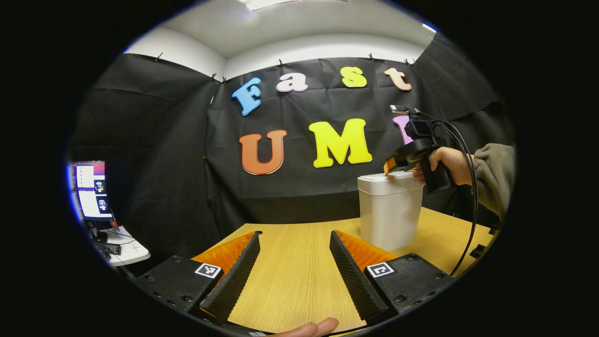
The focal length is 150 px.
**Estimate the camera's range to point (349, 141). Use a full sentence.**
By my estimate, point (349, 141) is 78.9 cm from the camera.

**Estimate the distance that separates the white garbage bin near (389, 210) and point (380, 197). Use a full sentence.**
The real-world distance between the white garbage bin near (389, 210) and point (380, 197) is approximately 5.3 cm.

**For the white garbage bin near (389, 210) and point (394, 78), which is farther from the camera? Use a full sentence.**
Between point (394, 78) and the white garbage bin near (389, 210), the one that lies farther from the camera is point (394, 78).

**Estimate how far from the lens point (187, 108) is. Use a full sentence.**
The z-distance from the camera to point (187, 108) is 68.2 cm.

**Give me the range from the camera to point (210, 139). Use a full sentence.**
The range from the camera to point (210, 139) is 83.8 cm.

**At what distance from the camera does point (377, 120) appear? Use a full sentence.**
From where the picture was taken, point (377, 120) is about 76.8 cm away.

